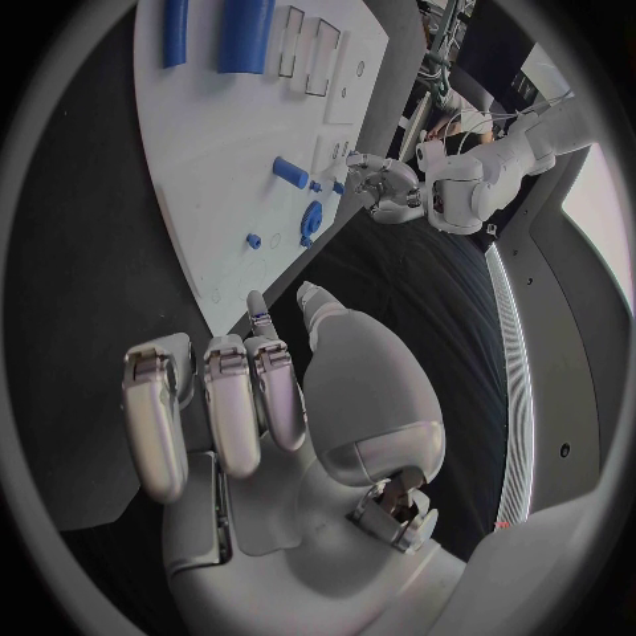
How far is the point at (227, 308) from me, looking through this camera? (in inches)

10 inches

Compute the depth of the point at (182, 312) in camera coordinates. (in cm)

17 centimetres

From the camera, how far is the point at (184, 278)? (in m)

0.16 metres

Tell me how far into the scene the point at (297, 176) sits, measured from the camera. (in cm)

15 centimetres

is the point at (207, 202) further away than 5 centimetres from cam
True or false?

true

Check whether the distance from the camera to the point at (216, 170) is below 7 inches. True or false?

true

